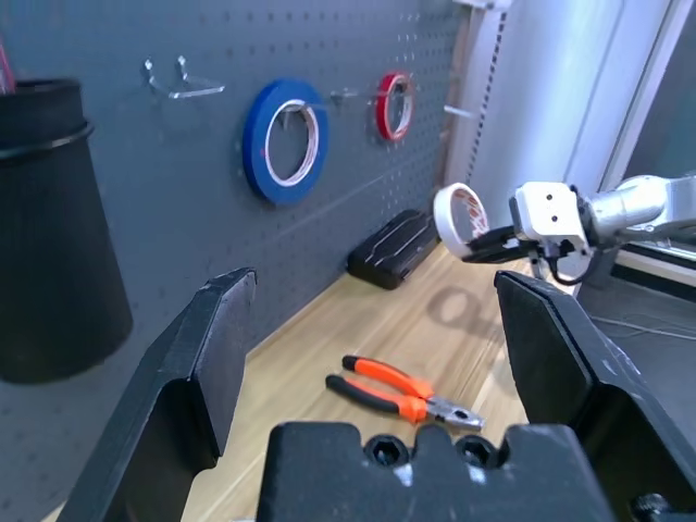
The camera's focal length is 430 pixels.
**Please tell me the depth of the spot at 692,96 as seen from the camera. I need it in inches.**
The spot at 692,96 lies at roughly 43.5 inches from the camera.

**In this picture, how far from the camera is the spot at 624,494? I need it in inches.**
From the viewpoint of this photo, the spot at 624,494 is 2.9 inches away.

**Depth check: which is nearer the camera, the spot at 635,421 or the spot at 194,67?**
From the camera's viewpoint, the closer of the spot at 635,421 and the spot at 194,67 is the spot at 635,421.

